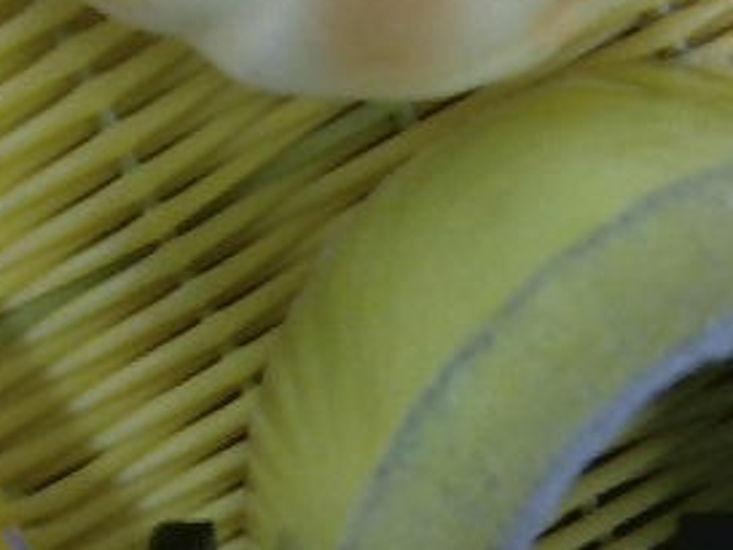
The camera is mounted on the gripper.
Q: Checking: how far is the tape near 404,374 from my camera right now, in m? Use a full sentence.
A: The tape near 404,374 has a depth from the camera of 0.120 metres.
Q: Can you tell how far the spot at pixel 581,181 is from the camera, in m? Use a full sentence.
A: From where the picture was taken, the spot at pixel 581,181 is about 0.122 metres away.
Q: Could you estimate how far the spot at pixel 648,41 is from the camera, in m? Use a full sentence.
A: The spot at pixel 648,41 lies at roughly 0.160 metres from the camera.
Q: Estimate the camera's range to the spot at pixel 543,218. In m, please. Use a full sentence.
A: The spot at pixel 543,218 sits 0.119 metres from the camera.
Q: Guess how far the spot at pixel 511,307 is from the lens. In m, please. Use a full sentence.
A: In this image, the depth of the spot at pixel 511,307 is roughly 0.113 metres.
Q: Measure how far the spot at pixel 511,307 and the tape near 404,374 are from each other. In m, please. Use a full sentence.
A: The Euclidean distance from the spot at pixel 511,307 to the tape near 404,374 measures 0.014 metres.
